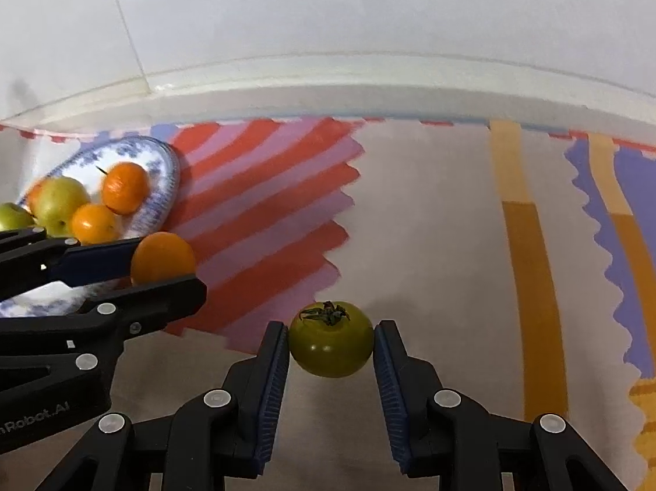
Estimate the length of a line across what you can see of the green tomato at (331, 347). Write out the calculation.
Real span: about 2.5 cm
Opposite edges: (331, 301), (331, 379)
Apparent span = 379 - 301 = 78 px
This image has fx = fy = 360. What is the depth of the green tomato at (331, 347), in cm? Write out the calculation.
Distance = focal length * real span / apparent span = 360 * 2.5 / 78 = 11.5 cm
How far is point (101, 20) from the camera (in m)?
0.24
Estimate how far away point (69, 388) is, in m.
0.07
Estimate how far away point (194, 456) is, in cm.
5.7
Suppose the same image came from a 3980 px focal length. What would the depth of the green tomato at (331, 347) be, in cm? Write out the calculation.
Distance = focal length * real span / apparent span = 3980 * 2.5 / 78 = 127.6 cm
